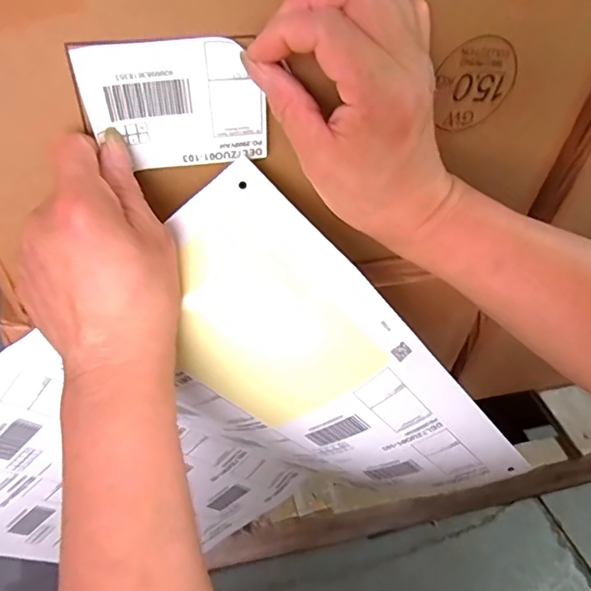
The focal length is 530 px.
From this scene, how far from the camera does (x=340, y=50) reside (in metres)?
0.237

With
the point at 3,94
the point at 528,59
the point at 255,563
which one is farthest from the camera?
the point at 255,563

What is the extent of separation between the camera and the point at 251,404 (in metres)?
0.343

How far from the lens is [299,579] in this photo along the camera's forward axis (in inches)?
24.85

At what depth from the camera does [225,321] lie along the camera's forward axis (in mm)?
312

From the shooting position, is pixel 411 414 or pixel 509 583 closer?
pixel 411 414

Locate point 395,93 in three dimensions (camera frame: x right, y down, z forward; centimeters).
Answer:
(4.4, -8.9, 23.4)

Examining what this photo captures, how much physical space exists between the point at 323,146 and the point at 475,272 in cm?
10.4

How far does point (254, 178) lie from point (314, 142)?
2.19 inches

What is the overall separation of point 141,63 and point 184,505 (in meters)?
0.214

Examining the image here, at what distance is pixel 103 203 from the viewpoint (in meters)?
0.247

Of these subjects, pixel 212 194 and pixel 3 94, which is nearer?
pixel 3 94

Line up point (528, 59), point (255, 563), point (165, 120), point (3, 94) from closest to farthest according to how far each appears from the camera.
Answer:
point (3, 94) < point (165, 120) < point (528, 59) < point (255, 563)

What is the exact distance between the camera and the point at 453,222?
27.9cm

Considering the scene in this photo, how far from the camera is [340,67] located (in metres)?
0.238

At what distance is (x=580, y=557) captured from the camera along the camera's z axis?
2.174 ft

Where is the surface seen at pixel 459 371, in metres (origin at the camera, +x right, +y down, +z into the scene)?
(0.204, 0.095, 0.661)

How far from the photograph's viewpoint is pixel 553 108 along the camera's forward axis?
14.37 inches

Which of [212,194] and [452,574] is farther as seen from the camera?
[452,574]

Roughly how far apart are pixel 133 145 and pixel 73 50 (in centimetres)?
5.6

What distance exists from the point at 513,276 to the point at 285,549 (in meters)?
0.467

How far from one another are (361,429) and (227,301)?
0.128 m

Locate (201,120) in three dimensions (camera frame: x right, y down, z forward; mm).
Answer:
(-52, -98, 296)
